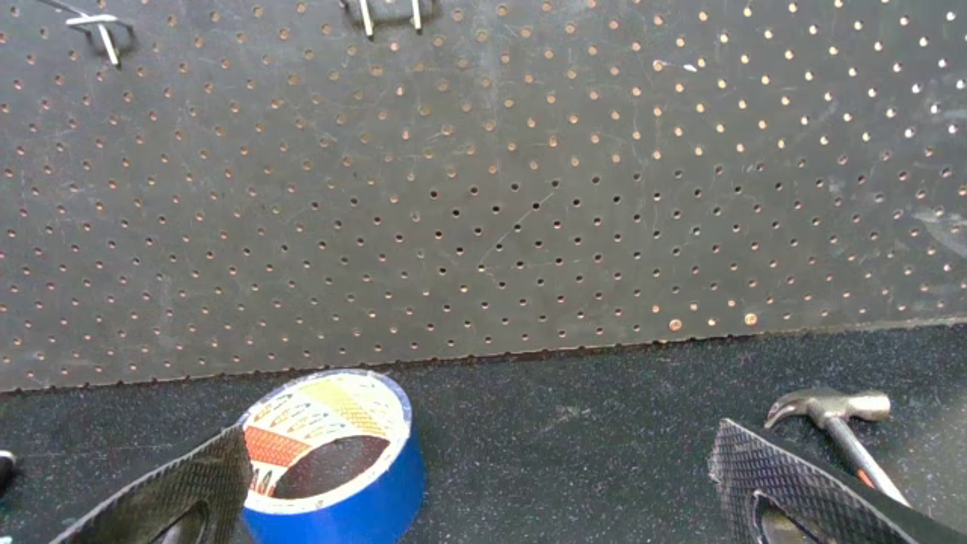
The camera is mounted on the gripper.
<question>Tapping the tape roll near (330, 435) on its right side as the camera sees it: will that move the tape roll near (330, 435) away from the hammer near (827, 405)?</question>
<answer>yes</answer>
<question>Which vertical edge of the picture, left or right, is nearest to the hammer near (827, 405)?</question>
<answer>right</answer>
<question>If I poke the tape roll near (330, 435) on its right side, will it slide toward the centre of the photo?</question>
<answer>no</answer>
